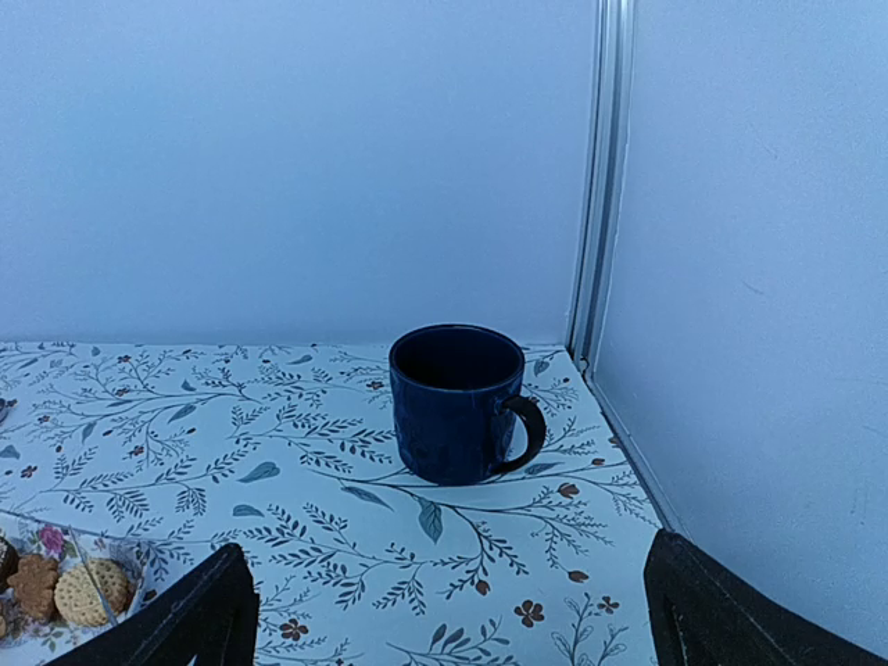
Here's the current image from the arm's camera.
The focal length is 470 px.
Input: Advance the TCP 50cm along its approach direction: would it remain short of the mug @ [458, 373]?
Output: no
Input: Gripper pointing at the mug @ [458, 373] with under 5cm of offset from its axis?
Output: no
